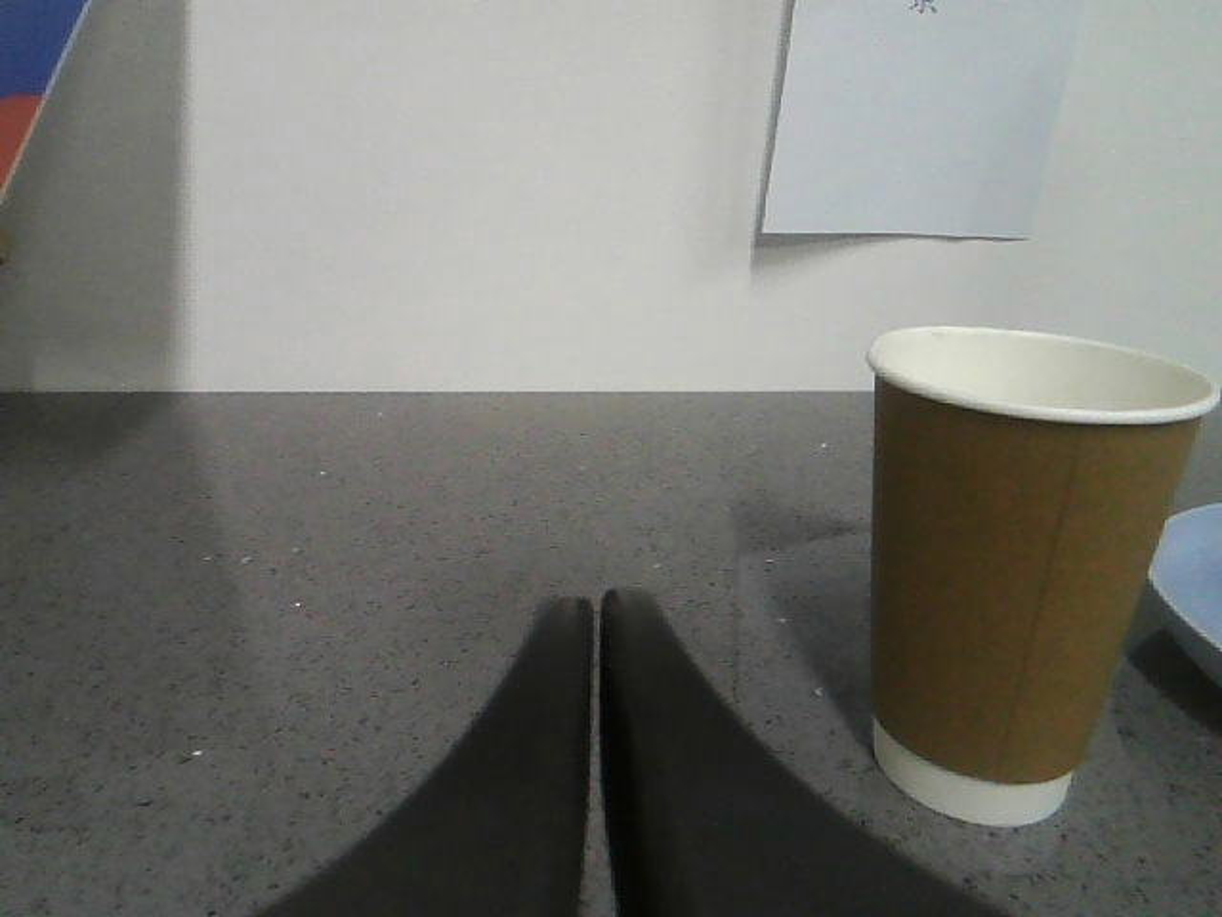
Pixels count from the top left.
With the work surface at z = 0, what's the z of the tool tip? 12.7 centimeters
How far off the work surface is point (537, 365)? 2.0 centimeters
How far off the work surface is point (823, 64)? 22.6 centimeters
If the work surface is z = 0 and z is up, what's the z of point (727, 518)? 0.0 centimeters
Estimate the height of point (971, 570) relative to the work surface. 8.1 centimeters
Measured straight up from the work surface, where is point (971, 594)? 7.4 centimeters
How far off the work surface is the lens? 19.3 centimeters
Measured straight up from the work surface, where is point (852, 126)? 18.8 centimeters
